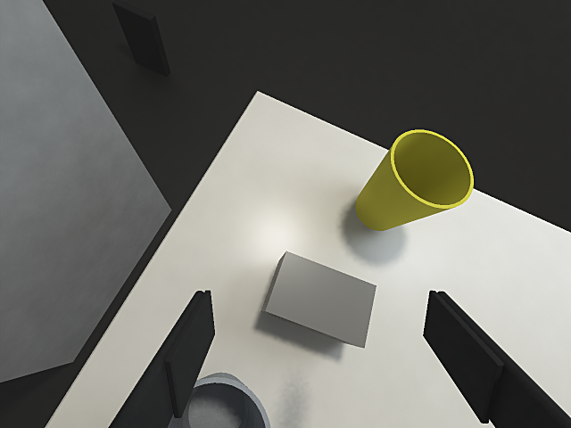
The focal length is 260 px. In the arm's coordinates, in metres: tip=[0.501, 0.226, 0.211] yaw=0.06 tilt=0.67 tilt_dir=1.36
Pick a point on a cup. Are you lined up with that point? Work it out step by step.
Cup: pixel (221, 405)
Going straight down, the gripper lands at: (278, 314)
Offset right in the picture ≈ -0.042 m
Offset up in the picture ≈ -0.073 m
Picture right, in the arm's axes = (cos(yaw), sin(yaw)) = (cos(0.06), sin(0.06)) = (0.998, 0.060)
Picture up, in the arm's axes = (-sin(yaw), cos(yaw)) = (-0.060, 0.998)
Move = offset right × picture right + offset up × picture up = -0.042 × (0.998, 0.060) + (-0.073) × (-0.060, 0.998) = (-0.038, -0.075) m
New position = tip + move = (0.501, 0.226) + (-0.038, -0.075) = (0.463, 0.151) m
Distance to move = √((-0.038)² + (-0.075)²) = 0.084 m
Lined up (within 0.02 m)? 0.084 ≥ 0.02, so no
